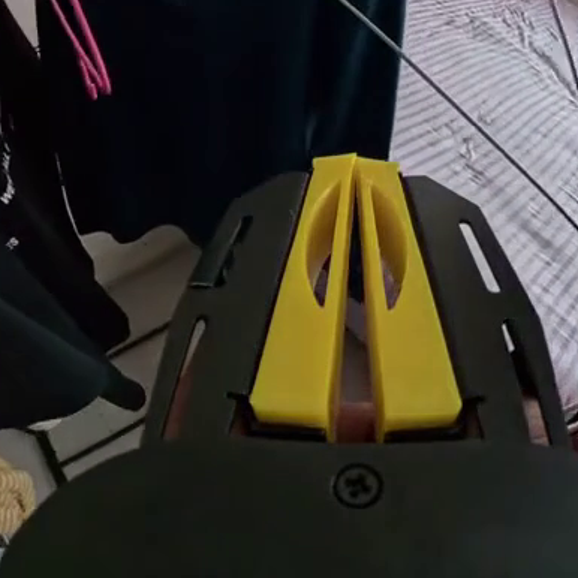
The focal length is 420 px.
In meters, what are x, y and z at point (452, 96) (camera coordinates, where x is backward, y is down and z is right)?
(-1.370, -0.693, 0.609)

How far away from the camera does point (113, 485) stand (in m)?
0.06

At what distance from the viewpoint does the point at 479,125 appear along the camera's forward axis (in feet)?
4.28

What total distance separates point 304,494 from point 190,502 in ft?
0.05

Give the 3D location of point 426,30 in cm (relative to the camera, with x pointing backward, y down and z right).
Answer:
(-156.8, -112.9, 60.6)

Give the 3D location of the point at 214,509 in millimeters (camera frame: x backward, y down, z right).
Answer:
(-57, 31, -11)

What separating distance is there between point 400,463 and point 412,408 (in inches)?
0.53

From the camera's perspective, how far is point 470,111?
134.8 cm

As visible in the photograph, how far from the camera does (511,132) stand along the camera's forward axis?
131.5cm

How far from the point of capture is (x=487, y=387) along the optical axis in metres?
0.07

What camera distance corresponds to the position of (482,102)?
137.7cm

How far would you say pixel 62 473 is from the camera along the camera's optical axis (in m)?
1.30

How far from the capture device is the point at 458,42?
155.2 cm

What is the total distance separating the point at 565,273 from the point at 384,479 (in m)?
1.28

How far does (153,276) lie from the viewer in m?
1.41

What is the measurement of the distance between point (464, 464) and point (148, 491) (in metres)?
0.04

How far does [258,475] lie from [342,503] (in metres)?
0.01
